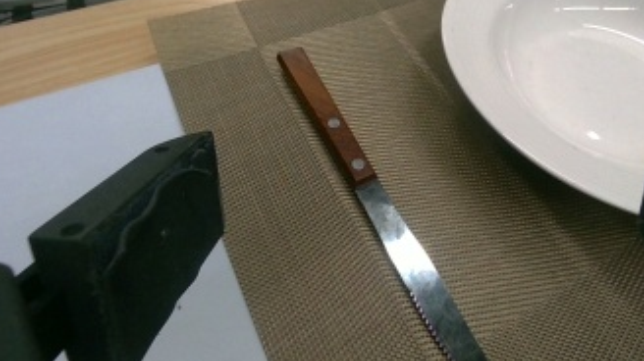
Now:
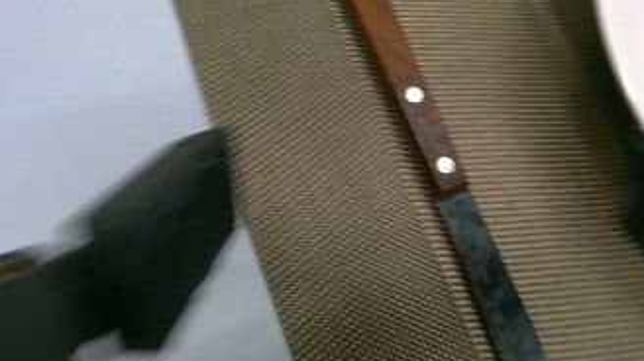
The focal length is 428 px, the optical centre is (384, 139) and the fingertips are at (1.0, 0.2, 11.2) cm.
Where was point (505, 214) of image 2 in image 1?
[411, 199]
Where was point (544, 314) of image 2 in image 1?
[447, 266]
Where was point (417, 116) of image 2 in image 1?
[337, 136]
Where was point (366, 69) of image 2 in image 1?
[302, 116]
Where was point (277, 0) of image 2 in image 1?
[241, 81]
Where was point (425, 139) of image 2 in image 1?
[343, 149]
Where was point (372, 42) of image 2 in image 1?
[304, 95]
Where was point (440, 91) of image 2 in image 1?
[357, 125]
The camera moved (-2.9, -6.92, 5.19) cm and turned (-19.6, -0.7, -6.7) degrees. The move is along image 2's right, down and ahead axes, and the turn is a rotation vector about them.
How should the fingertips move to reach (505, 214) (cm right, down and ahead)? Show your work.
Match in image 1: (411, 199)
Lens distortion: small
Corrected for the turn = (411, 199) rotated by (19.6, 0.7, 6.7) degrees = (418, 54)
Shift in y = 54 - 214 = -160 px
Pixels from centre = 54 - 139 = -85 px
Depth = (focal length × move down - pixels from centre × move ahead) / shift = (428 × (-6.92) - (-85) × 5.19) / (-160) = (-2961.76 - (-441.15)) / (-160) = -2520.61 / (-160) = 15.8 cm
Right of the camera = (x - centre x) × depth / focal length = (505 - 384) × 15.8 / 428 = 4.5 cm
Down from the camera = (y - centre y) × depth / focal length = (214 - 139) × 15.8 / 428 = 2.8 cm
Offset = (right, down, depth) - fingertips = (4.5, 2.8, 15.8) - (1.0, 0.2, 11.2) = (3.5, 2.6, 4.6) cm
Between the fingers? no
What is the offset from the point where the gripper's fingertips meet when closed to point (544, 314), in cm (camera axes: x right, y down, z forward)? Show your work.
Match in image 1: (447, 266)
Lens distortion: small
Corrected for the turn = (447, 266) rotated by (19.6, 0.7, 6.7) degrees = (443, 123)
Shift in y = 123 - 314 = -191 px
Pixels from centre = 123 - 139 = -16 px
Depth = (focal length × move down - pixels from centre × move ahead) / shift = (428 × (-6.92) - (-16) × 5.19) / (-191) = (-2961.76 - (-83.04)) / (-191) = -2878.72 / (-191) = 15.1 cm
Right of the camera = (x - centre x) × depth / focal length = (544 - 384) × 15.1 / 428 = 5.6 cm
Down from the camera = (y - centre y) × depth / focal length = (314 - 139) × 15.1 / 428 = 6.2 cm
Offset = (right, down, depth) - fingertips = (5.6, 6.2, 15.1) - (1.0, 0.2, 11.2) = (4.6, 6.0, 3.9) cm
Between the fingers? no
